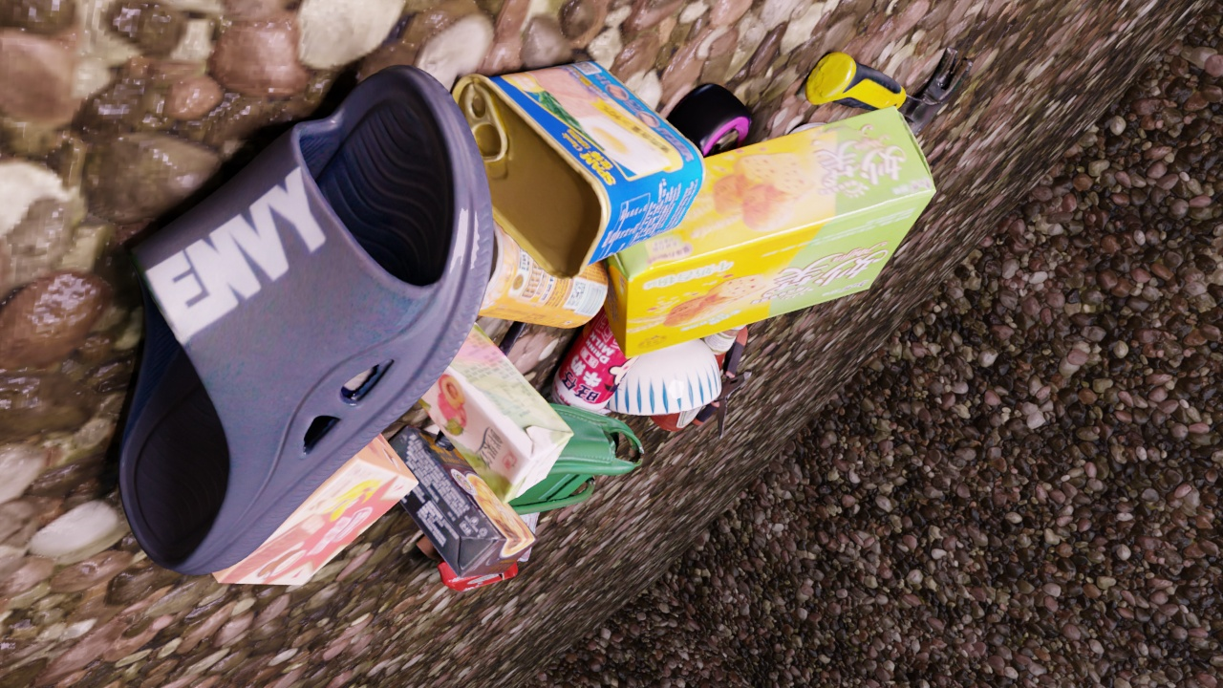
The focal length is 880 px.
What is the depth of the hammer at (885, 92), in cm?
79.9
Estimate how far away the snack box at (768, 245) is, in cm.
61.7
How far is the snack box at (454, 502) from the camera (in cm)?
68.6
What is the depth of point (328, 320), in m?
0.311
